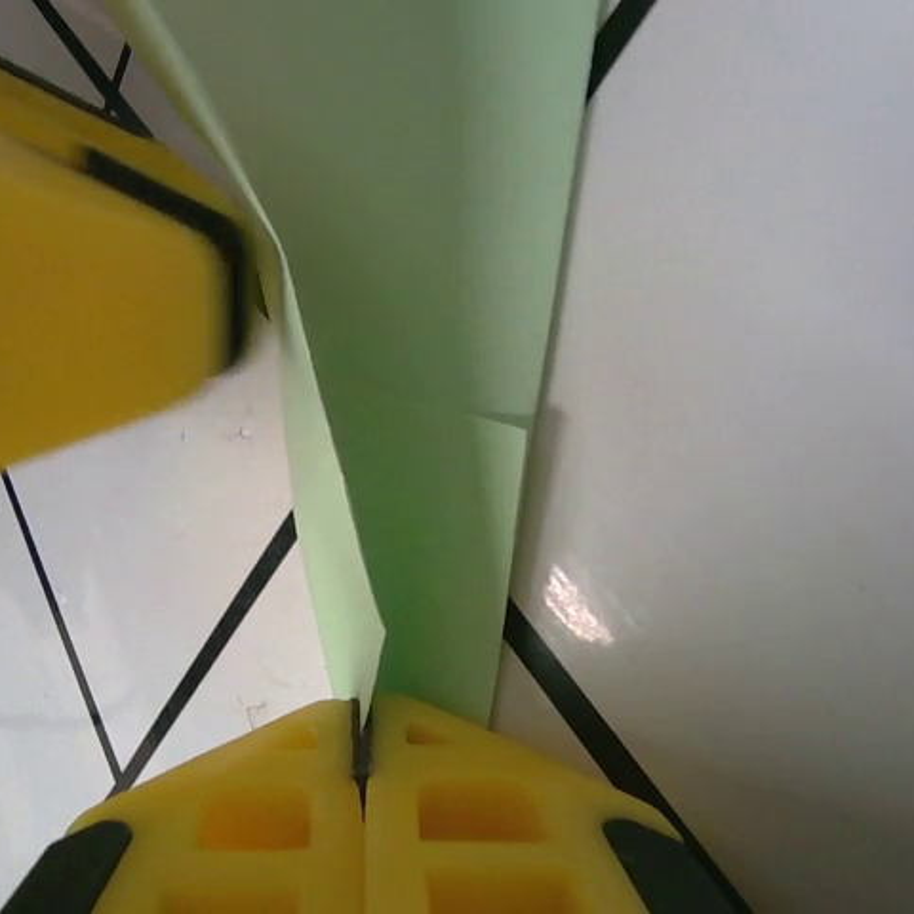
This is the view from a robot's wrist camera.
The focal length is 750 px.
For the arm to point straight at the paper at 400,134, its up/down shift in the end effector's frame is 0.068 meters up.
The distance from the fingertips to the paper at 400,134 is 0.072 meters.
